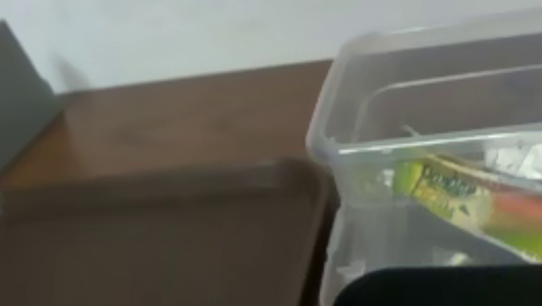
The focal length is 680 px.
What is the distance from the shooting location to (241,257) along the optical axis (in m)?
0.406

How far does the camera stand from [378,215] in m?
0.305

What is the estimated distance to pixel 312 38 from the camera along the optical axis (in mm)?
628

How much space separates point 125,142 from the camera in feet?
1.923

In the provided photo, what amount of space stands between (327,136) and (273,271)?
4.37 inches

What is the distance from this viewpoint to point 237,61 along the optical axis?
66.0 centimetres

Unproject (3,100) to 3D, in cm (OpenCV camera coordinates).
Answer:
(-22.2, -4.4, 61.2)

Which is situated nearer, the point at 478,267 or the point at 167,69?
the point at 478,267

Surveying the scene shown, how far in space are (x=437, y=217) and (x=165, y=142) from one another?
270mm

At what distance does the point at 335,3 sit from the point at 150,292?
12.62 inches

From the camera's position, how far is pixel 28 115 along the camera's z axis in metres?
0.638

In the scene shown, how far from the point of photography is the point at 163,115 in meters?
0.615

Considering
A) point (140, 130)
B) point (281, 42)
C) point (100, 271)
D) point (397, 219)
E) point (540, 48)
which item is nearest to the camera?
point (397, 219)

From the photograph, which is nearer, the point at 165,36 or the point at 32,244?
the point at 32,244

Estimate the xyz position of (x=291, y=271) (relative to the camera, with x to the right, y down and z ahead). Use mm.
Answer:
(13, 67, 383)

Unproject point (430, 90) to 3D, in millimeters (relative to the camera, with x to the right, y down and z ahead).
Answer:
(95, -37, 391)

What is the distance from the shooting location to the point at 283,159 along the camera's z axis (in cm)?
46.3

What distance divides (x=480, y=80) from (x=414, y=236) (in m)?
0.101

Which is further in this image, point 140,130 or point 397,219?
point 140,130

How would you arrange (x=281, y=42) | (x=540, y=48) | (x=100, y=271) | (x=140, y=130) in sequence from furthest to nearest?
(x=281, y=42) → (x=140, y=130) → (x=100, y=271) → (x=540, y=48)

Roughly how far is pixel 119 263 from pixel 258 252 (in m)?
0.091

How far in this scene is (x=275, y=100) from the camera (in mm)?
582

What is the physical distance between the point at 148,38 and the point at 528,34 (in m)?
0.404
